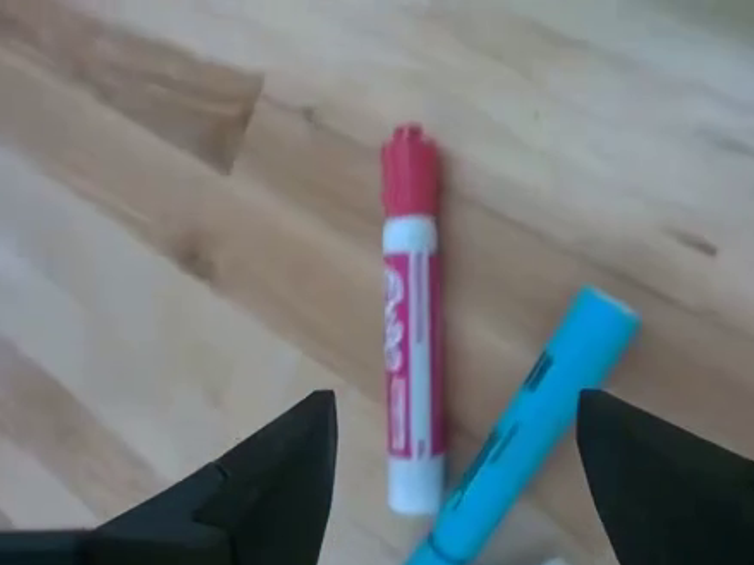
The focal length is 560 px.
If a sheet slid horizontally across the camera's lens and covered the pink marker at (411,162) before the light-blue marker at (598,327), which side did it come in from, left or right? Left
To grab the pink marker at (411,162) from the side while staying clear of the light-blue marker at (598,327), approach from its right or left side, camera's view? Left
If you scatter-plot the objects' pixel coordinates on matplotlib's default y-up axes without inverting them, which of the light-blue marker at (598,327) or the pink marker at (411,162) is plotted higher? The light-blue marker
Zoomed in at the bottom of this image and scrolling up, which of the light-blue marker at (598,327) or the pink marker at (411,162) comes into view first? The light-blue marker
